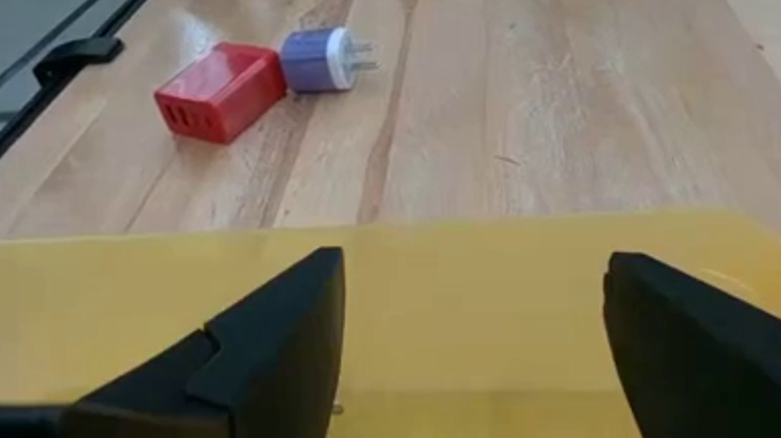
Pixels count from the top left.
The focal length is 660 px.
Operator: Which way should the red block at <218, 89> slide to reach the nearer side edge of the photo, left or right?
Robot: left
Operator: Suppose the picture is rotated 360 degrees. Which side of the gripper would the plug then be on, right or left?
Robot: left
Operator: If I flick the red block at <218, 89> sideways toward whichever left-or-right border of the image is closest, does it go right or left?
Robot: left
